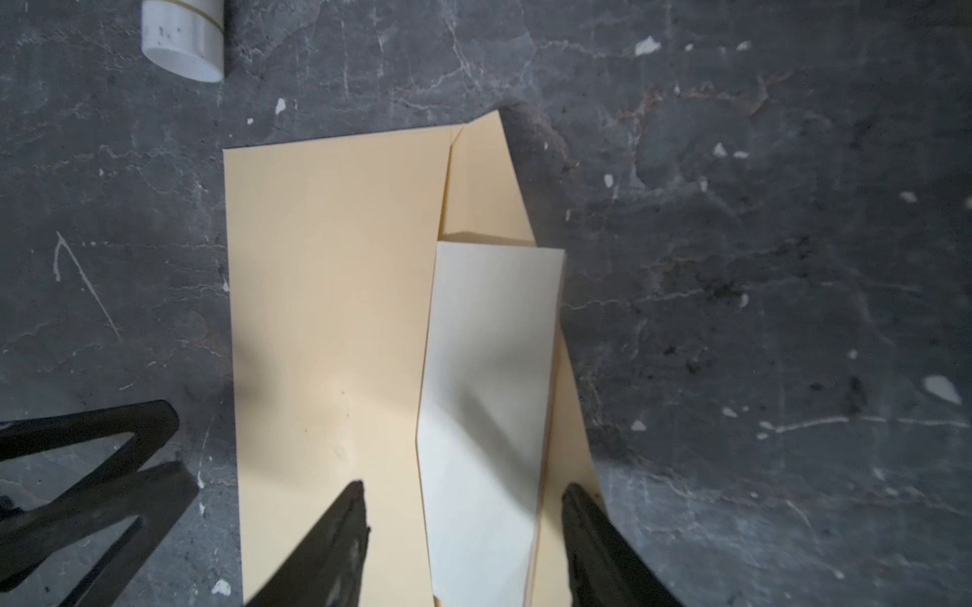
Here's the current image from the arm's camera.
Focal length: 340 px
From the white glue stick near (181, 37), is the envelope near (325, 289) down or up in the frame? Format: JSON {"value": "down"}
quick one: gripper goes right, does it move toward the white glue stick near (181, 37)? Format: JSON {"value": false}
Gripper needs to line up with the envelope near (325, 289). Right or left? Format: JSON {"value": "left"}
